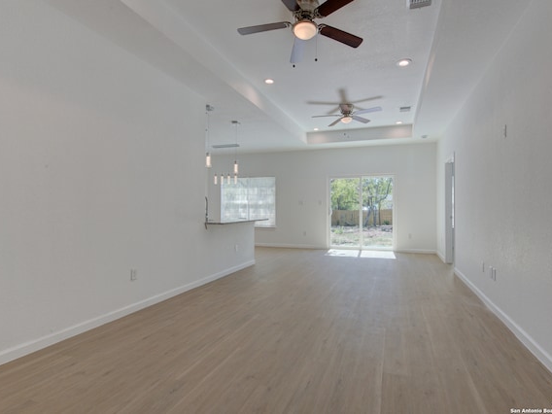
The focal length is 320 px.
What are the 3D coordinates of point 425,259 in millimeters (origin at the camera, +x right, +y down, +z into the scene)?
(3193, 1132, 6795)

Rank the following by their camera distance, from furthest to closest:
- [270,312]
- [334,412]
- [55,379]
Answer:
[270,312] → [55,379] → [334,412]

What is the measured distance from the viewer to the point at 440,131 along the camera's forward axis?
6.75 m

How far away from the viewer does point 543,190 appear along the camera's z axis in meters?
2.32

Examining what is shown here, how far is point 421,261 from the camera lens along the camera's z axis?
6.55m

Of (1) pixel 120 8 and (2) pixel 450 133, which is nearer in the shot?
(1) pixel 120 8

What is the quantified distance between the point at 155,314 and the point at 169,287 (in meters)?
0.65

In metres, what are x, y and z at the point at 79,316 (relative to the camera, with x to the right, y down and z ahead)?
(-1.76, 0.98, 2.91)

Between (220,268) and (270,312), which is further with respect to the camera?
(220,268)

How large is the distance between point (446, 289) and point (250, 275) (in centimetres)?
294

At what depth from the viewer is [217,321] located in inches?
127

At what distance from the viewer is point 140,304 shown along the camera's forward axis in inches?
141

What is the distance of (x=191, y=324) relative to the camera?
10.4ft

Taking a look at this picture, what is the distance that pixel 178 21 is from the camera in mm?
3190

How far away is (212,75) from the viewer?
12.7 feet

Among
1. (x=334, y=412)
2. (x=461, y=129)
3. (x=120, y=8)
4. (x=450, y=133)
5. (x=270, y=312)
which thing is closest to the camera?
(x=334, y=412)

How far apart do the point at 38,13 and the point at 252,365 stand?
10.4 feet

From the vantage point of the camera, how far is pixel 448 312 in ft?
11.3

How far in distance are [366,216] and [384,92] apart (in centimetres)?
391

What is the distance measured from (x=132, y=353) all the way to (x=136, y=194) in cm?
170

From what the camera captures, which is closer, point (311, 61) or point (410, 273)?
point (311, 61)

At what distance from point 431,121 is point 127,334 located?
584 centimetres

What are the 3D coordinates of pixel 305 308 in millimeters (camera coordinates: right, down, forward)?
(335, 1141, 3599)
